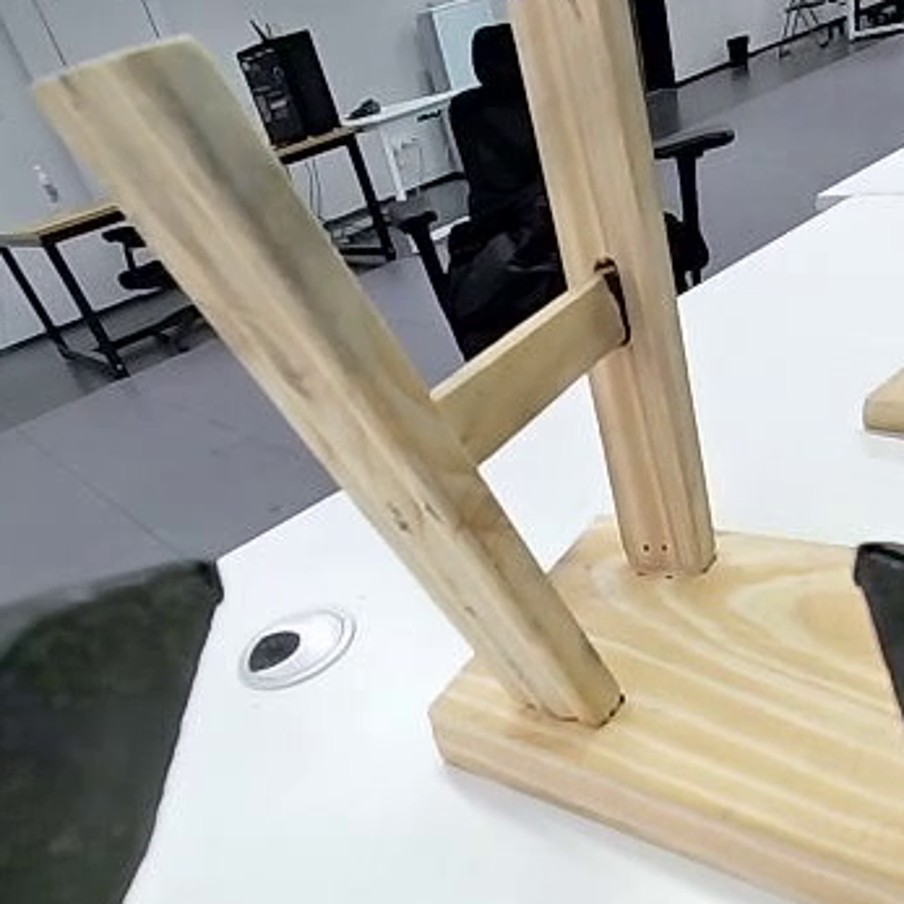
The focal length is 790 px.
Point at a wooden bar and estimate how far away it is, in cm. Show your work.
Pixel: (548, 353)
Endpoints: (511, 332), (559, 394)
Apparent span = √((559 - 511)² + (394 - 332)²) = 78 px
Physical span ≈ 2.4 cm
Distance from the camera = focal length × physical span / apparent span = 790 × 2.4 / 78 = 24.3 cm
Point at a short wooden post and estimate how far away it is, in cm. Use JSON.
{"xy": [149, 113], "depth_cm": 14.7}
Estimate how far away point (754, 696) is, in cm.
25.5
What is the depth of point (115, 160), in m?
0.158
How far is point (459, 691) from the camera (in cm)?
29.7
